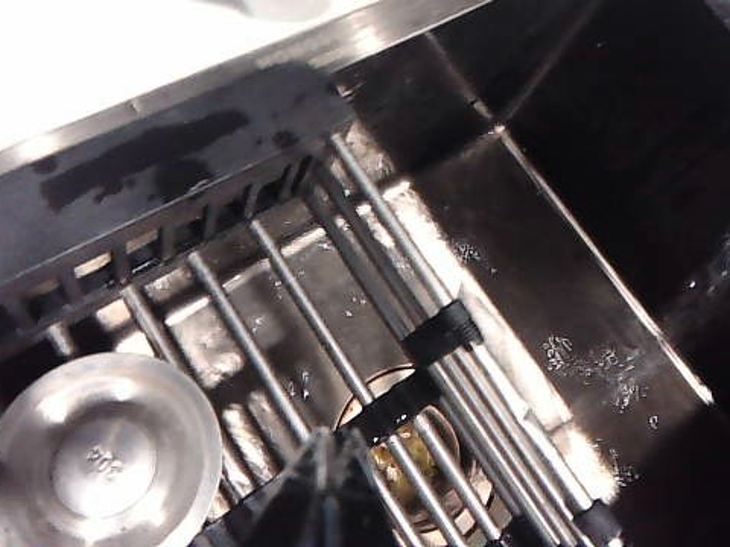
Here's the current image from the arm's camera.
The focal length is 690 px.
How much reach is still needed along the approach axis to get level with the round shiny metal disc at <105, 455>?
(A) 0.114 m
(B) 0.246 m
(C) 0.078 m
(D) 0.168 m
A
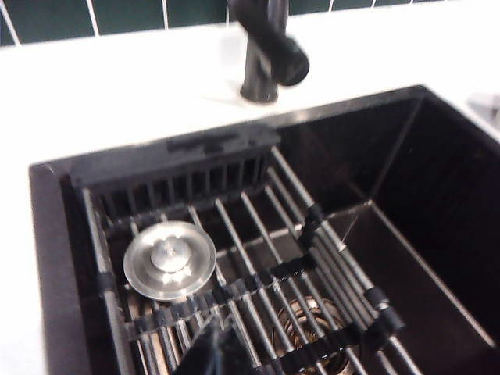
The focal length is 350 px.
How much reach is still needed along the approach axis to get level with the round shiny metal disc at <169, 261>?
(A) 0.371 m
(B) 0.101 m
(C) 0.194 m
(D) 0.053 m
C
